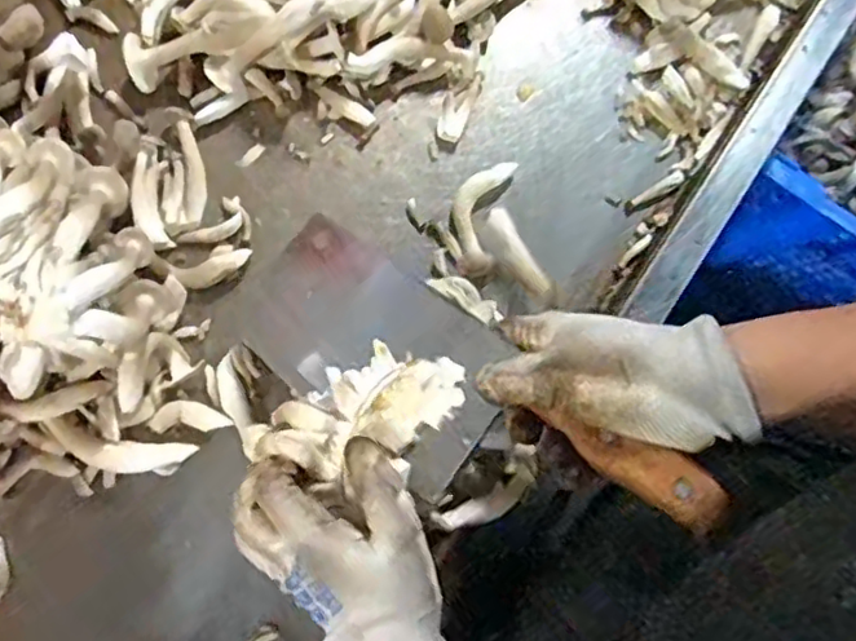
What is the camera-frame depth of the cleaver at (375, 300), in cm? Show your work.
Edges: (279, 252), (703, 532)
Actual size across the line of sight ≈ 29.6 cm
Size in the image = √((703 − 279)² + (532 − 252)²) = 508 px
Focal length ≈ 750 px
Depth = focal length × actual size ÷ size in the image = 750 × 29.6 ÷ 508 = 43.7 cm
